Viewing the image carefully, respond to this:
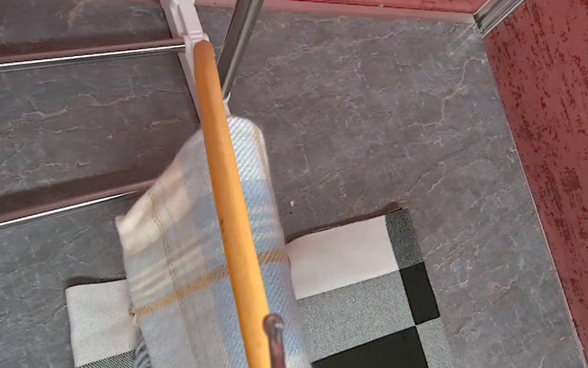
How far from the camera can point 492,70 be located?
801mm

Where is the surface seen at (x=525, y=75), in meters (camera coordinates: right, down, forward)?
(0.434, -0.185, 0.809)

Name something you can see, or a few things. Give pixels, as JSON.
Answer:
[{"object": "scarf", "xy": [196, 326]}, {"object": "hanger", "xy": [226, 171]}]

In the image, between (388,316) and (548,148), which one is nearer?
(388,316)

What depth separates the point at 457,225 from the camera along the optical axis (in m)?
0.654

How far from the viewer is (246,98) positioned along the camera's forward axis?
591 mm

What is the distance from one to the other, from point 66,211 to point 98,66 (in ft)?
0.581

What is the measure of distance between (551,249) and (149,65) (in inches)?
29.20

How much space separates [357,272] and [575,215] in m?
0.450

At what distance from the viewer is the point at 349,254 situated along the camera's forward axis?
0.558 m

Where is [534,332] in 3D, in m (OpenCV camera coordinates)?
(0.382, 0.222, 0.643)

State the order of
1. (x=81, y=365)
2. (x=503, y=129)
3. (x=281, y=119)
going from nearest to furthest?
(x=81, y=365)
(x=281, y=119)
(x=503, y=129)

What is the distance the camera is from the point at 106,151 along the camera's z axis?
0.501m

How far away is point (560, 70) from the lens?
0.747 metres

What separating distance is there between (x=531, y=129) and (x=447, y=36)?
0.753 ft

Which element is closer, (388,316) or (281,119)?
(388,316)

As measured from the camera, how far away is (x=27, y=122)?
481mm

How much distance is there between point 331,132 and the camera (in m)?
0.624
